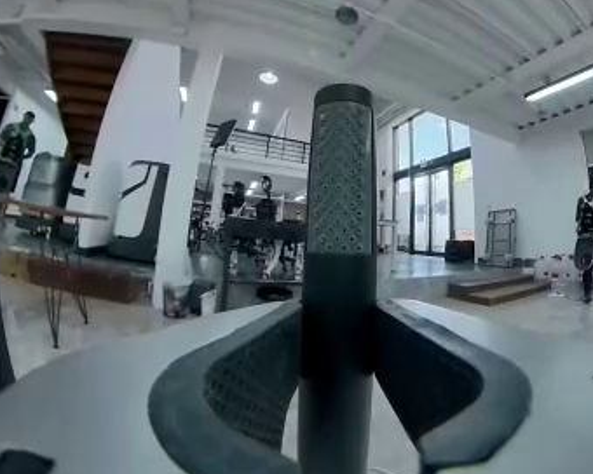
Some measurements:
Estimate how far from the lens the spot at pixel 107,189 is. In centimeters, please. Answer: around 247.7 cm
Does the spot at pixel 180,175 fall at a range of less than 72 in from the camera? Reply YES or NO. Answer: NO
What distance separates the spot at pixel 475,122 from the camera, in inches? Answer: around 131.4 in
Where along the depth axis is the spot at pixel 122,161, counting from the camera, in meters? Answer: around 2.654 m
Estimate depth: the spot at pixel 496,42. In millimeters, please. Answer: around 1825 mm
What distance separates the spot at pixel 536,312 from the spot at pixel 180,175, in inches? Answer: around 153.5 in
